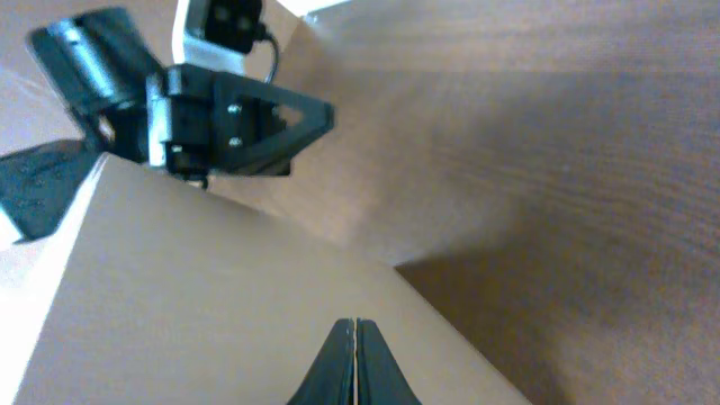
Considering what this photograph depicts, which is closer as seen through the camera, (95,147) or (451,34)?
(95,147)

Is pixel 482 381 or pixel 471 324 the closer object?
pixel 482 381

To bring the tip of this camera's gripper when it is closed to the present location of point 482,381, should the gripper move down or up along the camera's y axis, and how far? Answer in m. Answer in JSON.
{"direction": "down", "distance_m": 0.066}

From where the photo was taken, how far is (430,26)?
451 millimetres

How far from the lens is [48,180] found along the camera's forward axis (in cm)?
25.8

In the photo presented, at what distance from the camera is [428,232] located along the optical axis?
12.75 inches

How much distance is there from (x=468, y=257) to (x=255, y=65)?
0.751m

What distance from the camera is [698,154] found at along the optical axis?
0.662 ft

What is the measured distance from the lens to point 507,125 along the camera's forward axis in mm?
305

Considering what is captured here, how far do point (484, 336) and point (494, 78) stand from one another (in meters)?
0.229

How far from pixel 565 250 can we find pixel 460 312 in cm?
8.5

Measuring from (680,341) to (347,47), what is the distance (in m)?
0.570

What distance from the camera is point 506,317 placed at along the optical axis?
24.4 cm

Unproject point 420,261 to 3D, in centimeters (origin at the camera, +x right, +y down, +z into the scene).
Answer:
(5.5, 5.2, 31.7)

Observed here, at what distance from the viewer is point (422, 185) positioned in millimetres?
352

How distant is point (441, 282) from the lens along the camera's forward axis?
29.3cm

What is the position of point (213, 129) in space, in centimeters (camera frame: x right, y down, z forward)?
(-9.4, -4.7, 23.9)

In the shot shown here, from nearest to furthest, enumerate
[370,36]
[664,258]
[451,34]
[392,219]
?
[664,258] → [392,219] → [451,34] → [370,36]

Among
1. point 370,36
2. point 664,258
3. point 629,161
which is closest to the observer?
point 664,258

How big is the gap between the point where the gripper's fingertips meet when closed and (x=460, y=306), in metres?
0.199

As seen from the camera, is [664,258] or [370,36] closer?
[664,258]

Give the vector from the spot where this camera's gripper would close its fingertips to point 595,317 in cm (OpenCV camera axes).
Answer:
(13.7, 3.2, 11.2)

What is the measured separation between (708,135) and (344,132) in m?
0.375

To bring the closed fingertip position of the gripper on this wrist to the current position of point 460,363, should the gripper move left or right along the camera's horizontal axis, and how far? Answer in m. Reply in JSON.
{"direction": "right", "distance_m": 0.060}

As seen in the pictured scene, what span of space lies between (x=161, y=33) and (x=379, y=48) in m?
0.519

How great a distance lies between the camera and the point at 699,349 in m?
0.172

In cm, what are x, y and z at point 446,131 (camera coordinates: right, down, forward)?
(8.7, -6.9, 35.7)
